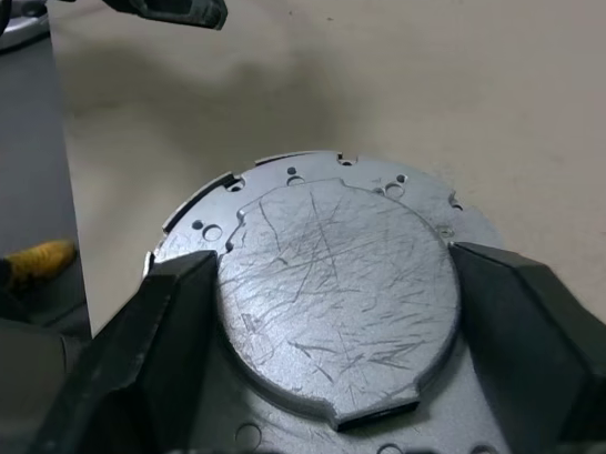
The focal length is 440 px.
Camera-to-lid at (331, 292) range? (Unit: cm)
9.4
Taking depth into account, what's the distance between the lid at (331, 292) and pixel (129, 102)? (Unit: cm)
15.3
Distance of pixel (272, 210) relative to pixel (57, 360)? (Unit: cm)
25.4
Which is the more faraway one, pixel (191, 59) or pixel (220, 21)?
pixel (191, 59)
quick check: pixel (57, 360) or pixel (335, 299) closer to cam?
pixel (335, 299)
